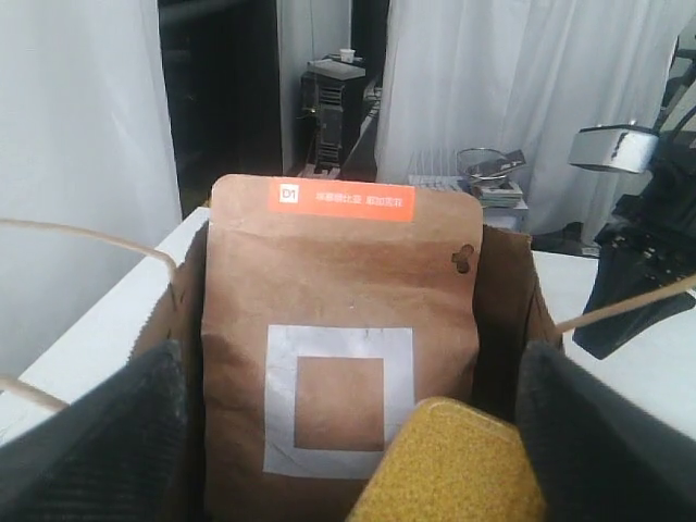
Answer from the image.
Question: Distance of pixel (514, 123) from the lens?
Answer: about 184 centimeters

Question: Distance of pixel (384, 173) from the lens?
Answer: about 200 centimeters

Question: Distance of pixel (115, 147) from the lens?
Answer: about 71 centimeters

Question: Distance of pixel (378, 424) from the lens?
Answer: about 22 centimeters

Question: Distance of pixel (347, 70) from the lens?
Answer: about 218 centimeters

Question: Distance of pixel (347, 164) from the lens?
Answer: about 229 centimeters

